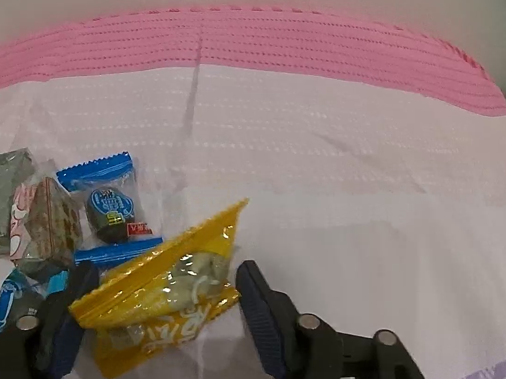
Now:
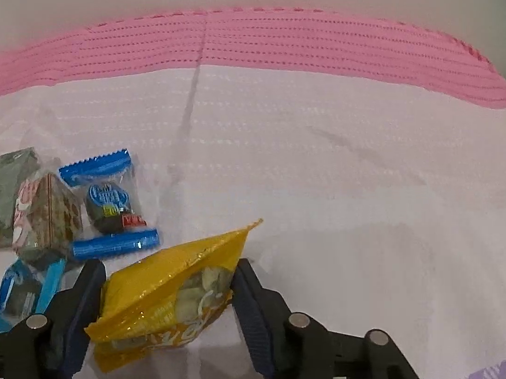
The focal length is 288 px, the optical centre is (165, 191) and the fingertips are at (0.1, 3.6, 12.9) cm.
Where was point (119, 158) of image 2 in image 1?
[120, 161]
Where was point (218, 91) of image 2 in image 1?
[218, 92]
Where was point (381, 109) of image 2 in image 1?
[380, 115]
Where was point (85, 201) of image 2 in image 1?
[86, 207]
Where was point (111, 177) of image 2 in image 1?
[112, 182]
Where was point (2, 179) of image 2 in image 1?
out of view
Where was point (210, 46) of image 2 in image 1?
[208, 45]
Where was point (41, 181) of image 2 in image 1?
[38, 186]
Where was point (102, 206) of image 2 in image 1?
[106, 214]
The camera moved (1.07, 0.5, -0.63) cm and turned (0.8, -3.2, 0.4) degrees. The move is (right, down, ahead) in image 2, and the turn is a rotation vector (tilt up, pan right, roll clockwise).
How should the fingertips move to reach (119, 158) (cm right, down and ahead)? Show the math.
Same point in image 1: (120, 161)
Lens distortion: small
Without the rotation = (120, 161) rotated by (-0.8, 3.2, -0.4) degrees = (136, 166)
Disparity in x = 136 - 119 = 17 px
Pixels from centre = 136 - 165 = -29 px
Depth = (focal length * move right - pixels from centre * move ahead) / disparity = (288 * 1.07 - (-29) * (-0.63)) / 17 = (308.16 - 18.27) / 17 = 289.89 / 17 = 17.1 cm
Right of the camera = (x - centre x) * depth / focal length = (119 - 165) * 17.1 / 288 = -2.7 cm
Down from the camera = (y - centre y) * depth / focal length = (158 - 191) * 17.1 / 288 = -2.0 cm
Offset = (right, down, depth) - fingertips = (-2.7, -2.0, 17.1) - (0.1, 3.6, 12.9) = (-2.8, -5.6, 4.2) cm
Between the fingers? no
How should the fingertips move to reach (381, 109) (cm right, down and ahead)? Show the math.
Same point in image 1: (380, 115)
Lens distortion: too large to triangulate
Depth ~ 16.8 cm
Right of the camera ~ 16.6 cm
Down from the camera ~ -6.3 cm
Offset = (right, down, depth) - fingertips = (16.6, -6.3, 16.8) - (0.1, 3.6, 12.9) = (16.5, -9.9, 3.9) cm
Between the fingers? no
